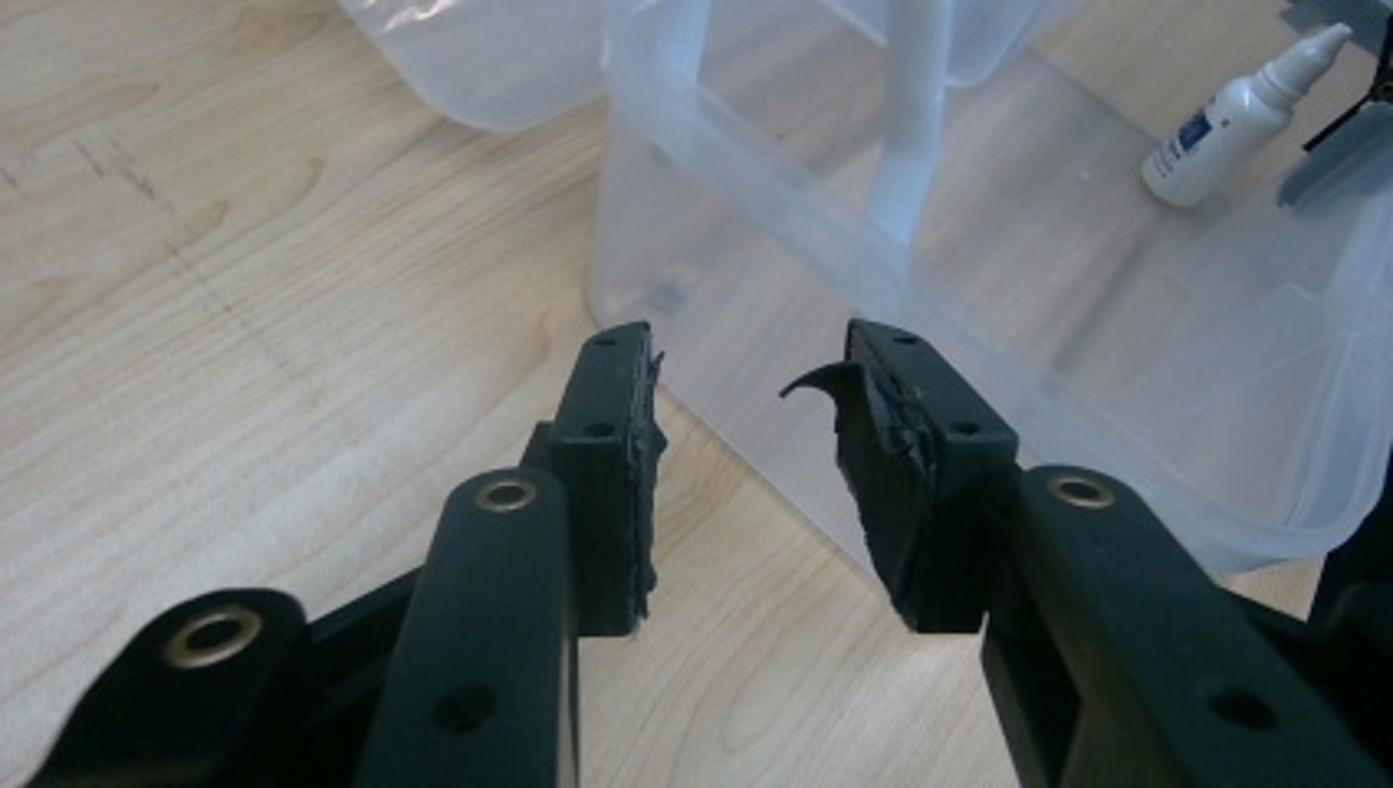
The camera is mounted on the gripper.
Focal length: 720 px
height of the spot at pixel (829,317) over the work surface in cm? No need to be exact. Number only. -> 8
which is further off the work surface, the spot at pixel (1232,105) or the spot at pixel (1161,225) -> spot at pixel (1232,105)
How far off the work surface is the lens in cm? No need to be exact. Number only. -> 20
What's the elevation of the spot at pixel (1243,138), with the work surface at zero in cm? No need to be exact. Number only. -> 5
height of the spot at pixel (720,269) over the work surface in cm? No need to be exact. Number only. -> 6
